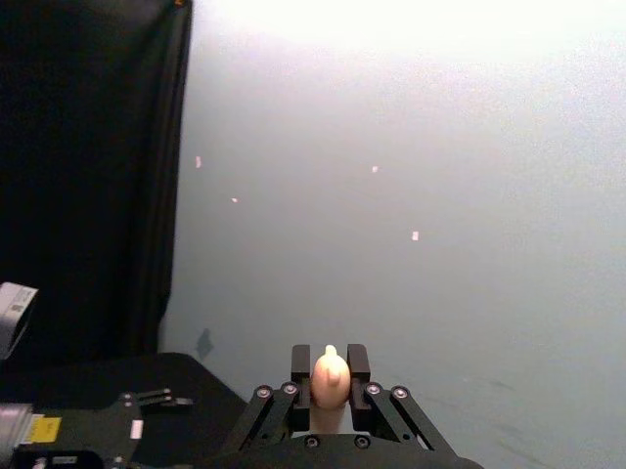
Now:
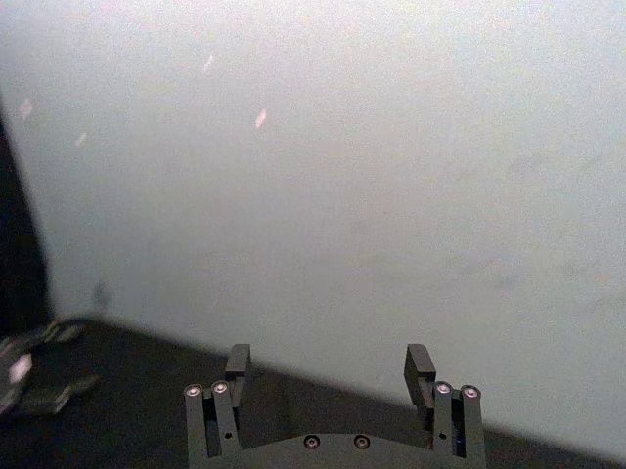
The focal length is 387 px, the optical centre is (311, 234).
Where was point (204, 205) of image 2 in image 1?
[330, 298]
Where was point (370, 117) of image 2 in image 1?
[543, 274]
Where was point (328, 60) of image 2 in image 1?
[506, 201]
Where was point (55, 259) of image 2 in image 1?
[176, 292]
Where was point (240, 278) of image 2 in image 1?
hidden
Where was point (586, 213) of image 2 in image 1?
out of view
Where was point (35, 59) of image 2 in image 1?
[220, 124]
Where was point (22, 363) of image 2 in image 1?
[137, 425]
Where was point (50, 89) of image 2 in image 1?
[223, 151]
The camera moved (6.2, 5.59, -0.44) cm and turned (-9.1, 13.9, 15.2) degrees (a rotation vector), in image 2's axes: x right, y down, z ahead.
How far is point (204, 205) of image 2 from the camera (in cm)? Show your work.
Match in image 1: (330, 298)
Lens distortion: small
Without the rotation = (330, 298) rotated by (9.1, -13.9, -15.2) degrees = (245, 242)
Shift in x = 245 − 204 = 41 px
Pixels from centre = 245 − 311 = -66 px
Depth = (focal length × move right − pixels from centre × move ahead) ÷ shift = (387 × 6.2 − (-66) × (-0.44)) ÷ 41 = (2399.4 − 29.04) ÷ 41 = 2370.36 ÷ 41 = 57.8 cm
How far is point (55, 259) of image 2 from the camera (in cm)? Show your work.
Match in image 1: (176, 292)
Lens distortion: small
Without the rotation = (176, 292) rotated by (9.1, -13.9, -15.2) degrees = (78, 284)
Shift in y = 284 − 259 = 25 px
Pixels from centre = 284 − 234 = 50 px
Depth = (focal length × move down − pixels from centre × move ahead) ÷ shift = (387 × 5.59 − 50 × (-0.44)) ÷ 25 = (2163.33 − (-22)) ÷ 25 = 2185.33 ÷ 25 = 87.4 cm
